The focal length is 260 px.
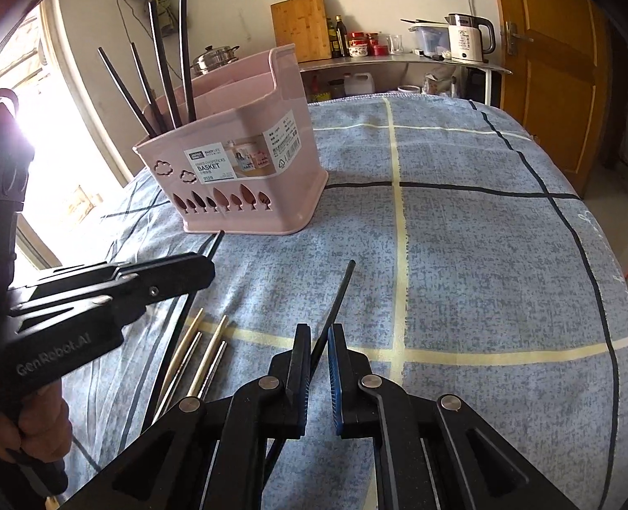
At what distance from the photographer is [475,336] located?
0.374 feet

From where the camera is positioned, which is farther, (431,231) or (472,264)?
(431,231)

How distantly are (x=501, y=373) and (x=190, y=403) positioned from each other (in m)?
0.141

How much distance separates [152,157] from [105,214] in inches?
12.97

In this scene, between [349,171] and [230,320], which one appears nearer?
[230,320]

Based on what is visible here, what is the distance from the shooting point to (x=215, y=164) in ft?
0.559

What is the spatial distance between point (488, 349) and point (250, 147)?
18.6cm

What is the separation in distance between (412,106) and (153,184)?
454 mm

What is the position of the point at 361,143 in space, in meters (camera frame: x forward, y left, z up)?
(0.283, -0.056, 0.133)

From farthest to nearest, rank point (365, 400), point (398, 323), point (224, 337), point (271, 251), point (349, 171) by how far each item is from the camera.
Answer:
point (349, 171) > point (271, 251) > point (224, 337) > point (398, 323) > point (365, 400)

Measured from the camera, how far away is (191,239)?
0.758ft

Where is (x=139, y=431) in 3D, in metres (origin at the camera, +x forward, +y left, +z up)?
(0.113, 0.121, -0.119)

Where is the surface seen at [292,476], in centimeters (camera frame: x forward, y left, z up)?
(8.9, 1.1, -10.7)

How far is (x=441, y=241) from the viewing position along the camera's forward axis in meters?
0.162

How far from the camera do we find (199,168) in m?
0.177

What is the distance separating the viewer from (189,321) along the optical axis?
0.166 m

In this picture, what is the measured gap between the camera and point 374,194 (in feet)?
0.695

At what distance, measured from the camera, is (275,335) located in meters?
0.146

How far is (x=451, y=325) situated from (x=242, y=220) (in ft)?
0.587

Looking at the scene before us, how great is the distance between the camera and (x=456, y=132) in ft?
0.894

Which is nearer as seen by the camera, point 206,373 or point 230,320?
point 206,373

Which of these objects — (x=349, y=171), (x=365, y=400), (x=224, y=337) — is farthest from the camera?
(x=349, y=171)

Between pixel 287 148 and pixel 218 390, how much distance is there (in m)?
0.165
